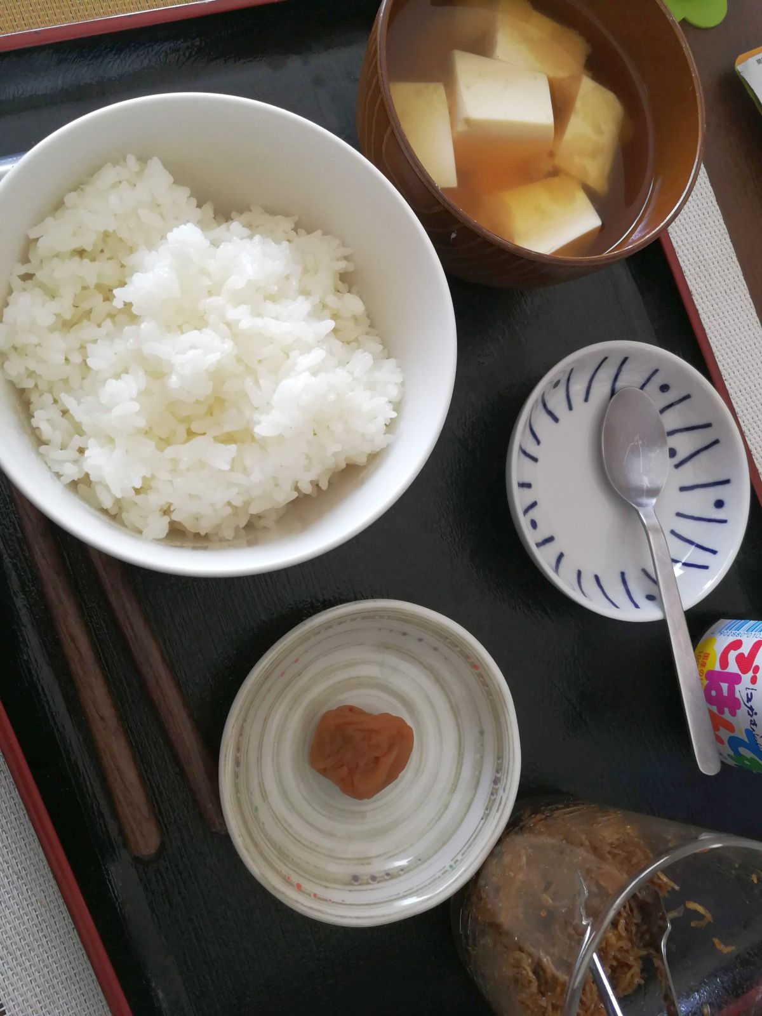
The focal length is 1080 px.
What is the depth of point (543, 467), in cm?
36.0
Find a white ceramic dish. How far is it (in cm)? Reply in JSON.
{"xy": [414, 807], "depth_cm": 34.9}
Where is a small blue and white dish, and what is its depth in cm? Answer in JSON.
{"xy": [589, 502], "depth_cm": 36.5}
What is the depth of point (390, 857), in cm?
34.1
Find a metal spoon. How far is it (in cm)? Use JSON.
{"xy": [642, 492], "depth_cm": 36.3}
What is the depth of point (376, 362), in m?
0.305
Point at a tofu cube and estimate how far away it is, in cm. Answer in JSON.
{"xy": [592, 135], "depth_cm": 34.7}
